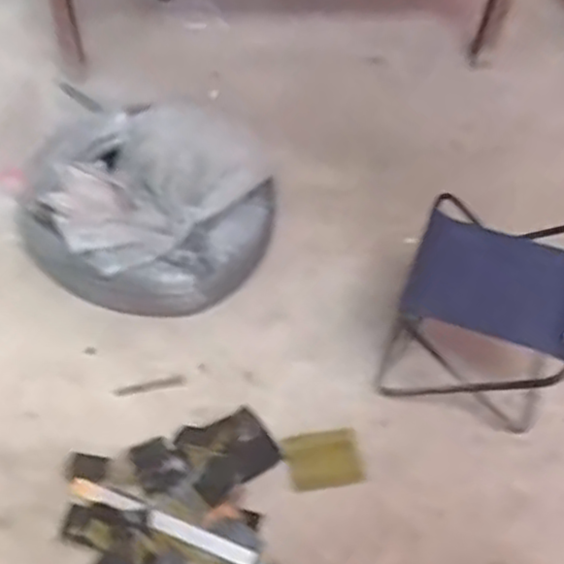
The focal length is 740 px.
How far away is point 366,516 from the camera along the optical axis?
1.392 metres

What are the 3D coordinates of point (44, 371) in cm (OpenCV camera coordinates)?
(-48.8, 18.4, 150.1)

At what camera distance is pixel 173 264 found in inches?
58.69

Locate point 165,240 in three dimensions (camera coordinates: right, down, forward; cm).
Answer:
(-23.5, -8.4, 148.5)

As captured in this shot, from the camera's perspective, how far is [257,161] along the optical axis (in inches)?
68.85

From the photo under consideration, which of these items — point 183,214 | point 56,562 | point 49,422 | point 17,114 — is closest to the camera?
point 56,562

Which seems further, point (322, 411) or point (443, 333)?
point (322, 411)

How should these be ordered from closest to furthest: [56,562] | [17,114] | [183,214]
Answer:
1. [56,562]
2. [183,214]
3. [17,114]

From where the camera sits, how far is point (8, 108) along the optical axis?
195.2 cm

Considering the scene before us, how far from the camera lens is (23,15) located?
196.2 cm

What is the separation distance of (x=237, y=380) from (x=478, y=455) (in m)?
0.507

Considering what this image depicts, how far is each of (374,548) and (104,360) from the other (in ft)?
2.157

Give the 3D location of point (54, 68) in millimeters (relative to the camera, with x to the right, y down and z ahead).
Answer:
(-624, -586, 2013)

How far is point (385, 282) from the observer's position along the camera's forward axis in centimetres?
172.9

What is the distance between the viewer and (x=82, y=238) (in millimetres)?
1457

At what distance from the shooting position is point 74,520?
1323 millimetres

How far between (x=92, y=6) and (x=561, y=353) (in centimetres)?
155.4

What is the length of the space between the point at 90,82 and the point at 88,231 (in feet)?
2.404

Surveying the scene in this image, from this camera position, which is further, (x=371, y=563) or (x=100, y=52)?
(x=100, y=52)

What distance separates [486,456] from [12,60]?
1557 mm

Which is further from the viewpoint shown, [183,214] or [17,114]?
[17,114]

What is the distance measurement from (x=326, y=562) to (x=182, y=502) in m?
0.277

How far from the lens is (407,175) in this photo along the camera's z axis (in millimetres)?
2096
